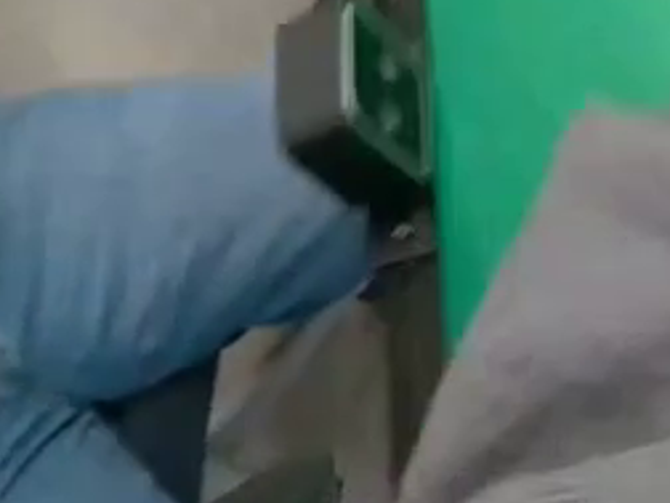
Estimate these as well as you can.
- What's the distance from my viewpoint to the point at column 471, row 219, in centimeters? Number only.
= 27.6
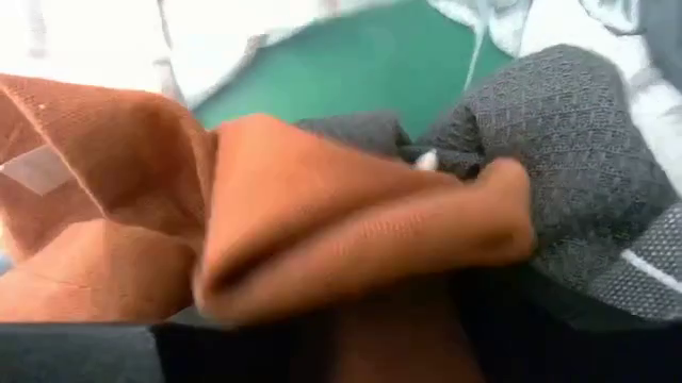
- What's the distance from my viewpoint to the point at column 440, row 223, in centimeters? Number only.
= 6.7
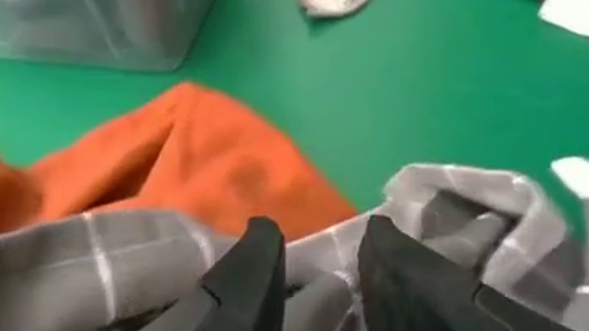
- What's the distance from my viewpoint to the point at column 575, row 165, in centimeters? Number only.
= 19.1
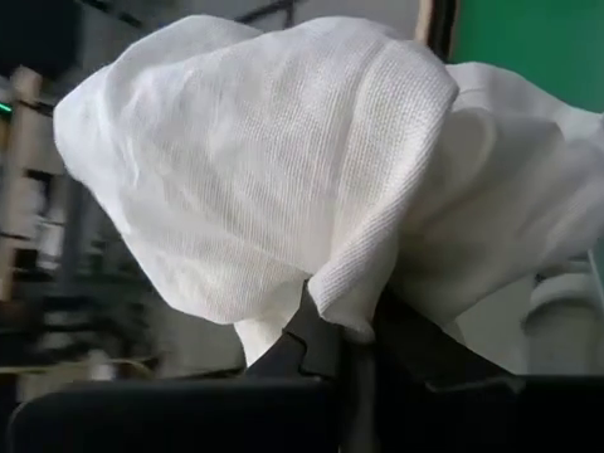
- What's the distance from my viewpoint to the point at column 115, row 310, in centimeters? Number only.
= 331.6
